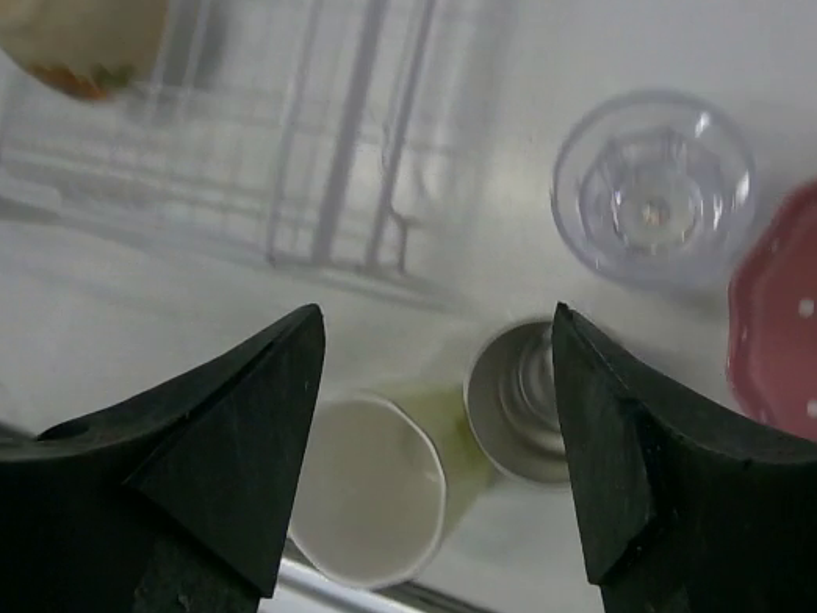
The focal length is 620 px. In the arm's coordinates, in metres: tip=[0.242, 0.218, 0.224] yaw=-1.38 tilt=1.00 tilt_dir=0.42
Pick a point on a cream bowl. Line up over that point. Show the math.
Cream bowl: pixel (77, 7)
Going straight down, the gripper lands at: (582, 308)
Offset right in the image ~ -0.283 m
Offset up in the image ~ 0.182 m
Image right, in the arm's axes = (cos(yaw), sin(yaw)) = (cos(-1.38), sin(-1.38)) = (0.190, -0.982)
Image up, in the arm's axes = (-sin(yaw), cos(yaw)) = (0.982, 0.190)
Move = offset right * image right + offset up * image up = -0.283 * (0.190, -0.982) + 0.182 * (0.982, 0.190) = (0.125, 0.312) m
New position = tip + move = (0.242, 0.218) + (0.125, 0.312) = (0.367, 0.530) m
Length of the move = sqrt(0.125**2 + 0.312**2) = 0.336 m
Lined up already (within 0.02 m)? 0.336 >= 0.02, so no
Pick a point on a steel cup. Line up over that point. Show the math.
Steel cup: pixel (523, 407)
Going straight down, the gripper lands at: (582, 308)
Offset right in the image ~ -0.028 m
Offset up in the image ~ -0.053 m
Image right, in the arm's axes = (cos(yaw), sin(yaw)) = (cos(-1.38), sin(-1.38)) = (0.190, -0.982)
Image up, in the arm's axes = (-sin(yaw), cos(yaw)) = (0.982, 0.190)
Move = offset right * image right + offset up * image up = -0.028 * (0.190, -0.982) + (-0.053) * (0.982, 0.190) = (-0.057, 0.017) m
New position = tip + move = (0.242, 0.218) + (-0.057, 0.017) = (0.185, 0.235) m
Length of the move = sqrt((-0.057)**2 + 0.017**2) = 0.059 m
Lined up already (within 0.02 m)? 0.059 >= 0.02, so no
